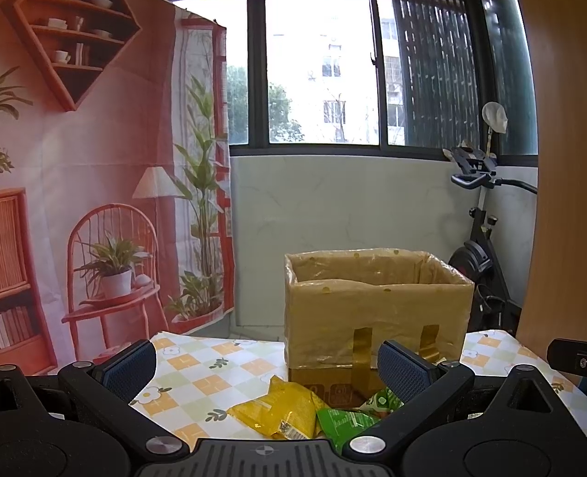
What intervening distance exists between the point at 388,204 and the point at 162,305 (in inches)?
51.23

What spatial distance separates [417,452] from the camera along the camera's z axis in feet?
0.176

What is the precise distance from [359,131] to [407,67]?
56.5 centimetres

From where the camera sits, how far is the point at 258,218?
6.241 ft

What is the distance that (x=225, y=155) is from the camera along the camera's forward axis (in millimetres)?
1632

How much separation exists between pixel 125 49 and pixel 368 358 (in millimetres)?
1266

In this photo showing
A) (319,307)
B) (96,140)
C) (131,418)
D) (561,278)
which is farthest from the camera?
(96,140)

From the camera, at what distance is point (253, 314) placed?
1.978 m

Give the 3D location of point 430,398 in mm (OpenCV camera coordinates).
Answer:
(35, 39, 74)

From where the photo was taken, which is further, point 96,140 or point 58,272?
point 96,140

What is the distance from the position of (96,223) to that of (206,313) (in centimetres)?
71.3

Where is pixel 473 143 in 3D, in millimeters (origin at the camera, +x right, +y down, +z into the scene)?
(1178, -636, 1977)

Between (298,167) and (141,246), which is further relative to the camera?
(298,167)

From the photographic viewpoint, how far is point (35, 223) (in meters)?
0.808

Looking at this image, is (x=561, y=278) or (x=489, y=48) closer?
(x=561, y=278)

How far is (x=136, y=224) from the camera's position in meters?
1.178

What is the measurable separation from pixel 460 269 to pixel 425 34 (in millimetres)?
1529

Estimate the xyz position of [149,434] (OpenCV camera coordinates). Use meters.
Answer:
(-0.029, 0.040, 0.058)

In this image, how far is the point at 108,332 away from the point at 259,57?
1.723 m

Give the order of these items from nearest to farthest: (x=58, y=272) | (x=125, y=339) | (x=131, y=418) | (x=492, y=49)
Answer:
(x=131, y=418) < (x=58, y=272) < (x=125, y=339) < (x=492, y=49)

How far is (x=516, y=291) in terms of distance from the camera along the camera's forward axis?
150.2cm

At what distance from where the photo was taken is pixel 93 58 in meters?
0.913

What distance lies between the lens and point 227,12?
184.4 cm
